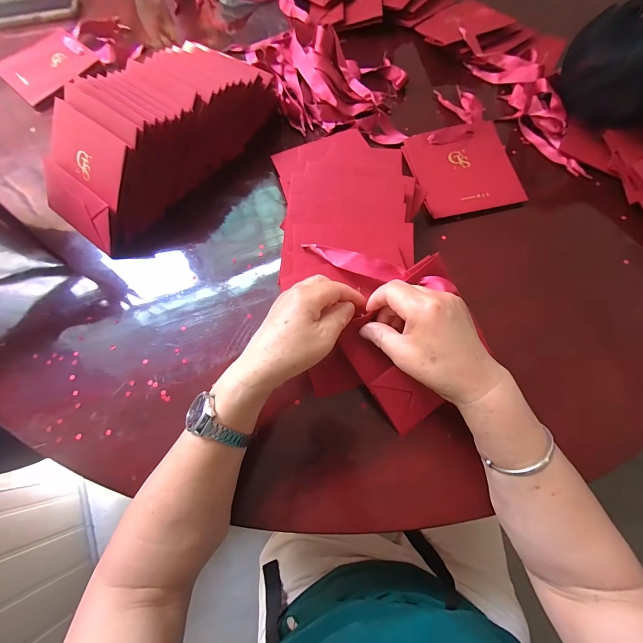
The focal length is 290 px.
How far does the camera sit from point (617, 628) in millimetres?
195

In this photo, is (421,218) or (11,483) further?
(11,483)

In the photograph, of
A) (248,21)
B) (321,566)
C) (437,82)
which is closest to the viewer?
(321,566)

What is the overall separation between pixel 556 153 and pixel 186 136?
541 millimetres

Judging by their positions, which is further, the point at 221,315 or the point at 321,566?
the point at 321,566

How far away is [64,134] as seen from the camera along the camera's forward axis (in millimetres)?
357

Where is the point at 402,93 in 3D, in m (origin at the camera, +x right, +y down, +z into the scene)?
(0.145, -0.408, 0.518)

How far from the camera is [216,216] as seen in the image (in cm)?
49.9

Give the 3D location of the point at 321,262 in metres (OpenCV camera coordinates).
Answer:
(0.000, -0.066, 0.326)

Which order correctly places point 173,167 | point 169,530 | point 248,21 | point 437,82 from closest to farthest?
point 169,530 < point 173,167 < point 437,82 < point 248,21

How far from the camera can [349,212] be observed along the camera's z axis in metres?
0.341

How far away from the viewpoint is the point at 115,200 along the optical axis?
13.55 inches

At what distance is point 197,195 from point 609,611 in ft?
2.002

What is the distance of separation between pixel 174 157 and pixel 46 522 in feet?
3.451

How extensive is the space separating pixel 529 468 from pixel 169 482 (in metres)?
0.280

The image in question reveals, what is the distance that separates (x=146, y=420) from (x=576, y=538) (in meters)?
0.390

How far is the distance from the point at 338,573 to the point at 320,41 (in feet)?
2.702

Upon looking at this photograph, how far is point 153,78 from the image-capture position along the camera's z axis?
14.73 inches

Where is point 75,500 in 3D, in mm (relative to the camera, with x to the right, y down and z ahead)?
(-743, 539, 872)

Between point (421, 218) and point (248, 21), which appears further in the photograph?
point (248, 21)

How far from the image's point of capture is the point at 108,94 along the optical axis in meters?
0.349

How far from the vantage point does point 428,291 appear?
23.7 cm

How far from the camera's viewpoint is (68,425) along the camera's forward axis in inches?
11.95
